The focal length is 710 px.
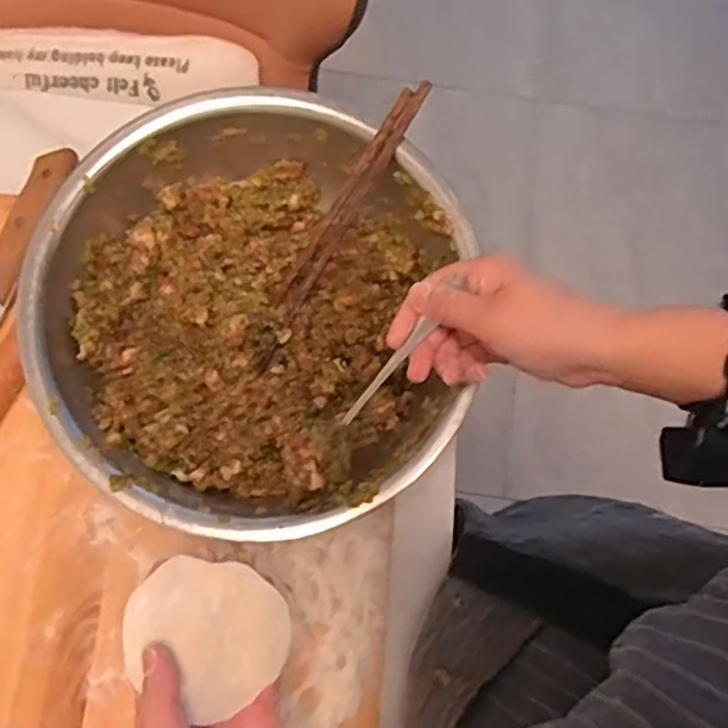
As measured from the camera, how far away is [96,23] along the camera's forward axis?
0.670m

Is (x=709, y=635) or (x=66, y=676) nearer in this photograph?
(x=709, y=635)

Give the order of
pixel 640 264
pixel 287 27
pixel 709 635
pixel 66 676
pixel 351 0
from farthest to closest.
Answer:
1. pixel 640 264
2. pixel 287 27
3. pixel 351 0
4. pixel 66 676
5. pixel 709 635

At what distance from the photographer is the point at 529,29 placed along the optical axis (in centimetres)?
142.3

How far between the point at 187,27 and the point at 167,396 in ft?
1.298

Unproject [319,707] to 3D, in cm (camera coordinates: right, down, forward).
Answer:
(-3.1, 23.6, 47.7)

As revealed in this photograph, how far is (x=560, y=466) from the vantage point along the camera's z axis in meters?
1.301

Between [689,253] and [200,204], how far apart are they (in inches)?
43.55

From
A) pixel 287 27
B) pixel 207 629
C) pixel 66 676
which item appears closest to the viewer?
pixel 207 629

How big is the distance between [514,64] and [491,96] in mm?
90

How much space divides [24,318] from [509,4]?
127.5cm

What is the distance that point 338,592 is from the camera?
0.497 m

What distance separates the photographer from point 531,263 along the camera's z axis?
4.471ft

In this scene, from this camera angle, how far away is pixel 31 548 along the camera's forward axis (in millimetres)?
486

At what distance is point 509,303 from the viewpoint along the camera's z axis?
389 mm

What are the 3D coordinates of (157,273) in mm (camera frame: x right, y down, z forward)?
(-149, -65, 507)

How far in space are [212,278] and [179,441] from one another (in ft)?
0.375

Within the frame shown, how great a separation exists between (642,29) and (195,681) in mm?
1510

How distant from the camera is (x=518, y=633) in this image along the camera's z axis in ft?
1.252

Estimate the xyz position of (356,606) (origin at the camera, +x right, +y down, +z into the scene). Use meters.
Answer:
(-0.006, 0.172, 0.496)

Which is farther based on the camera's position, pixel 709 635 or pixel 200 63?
pixel 200 63

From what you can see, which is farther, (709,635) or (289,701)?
(289,701)

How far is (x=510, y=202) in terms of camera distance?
137.2 centimetres
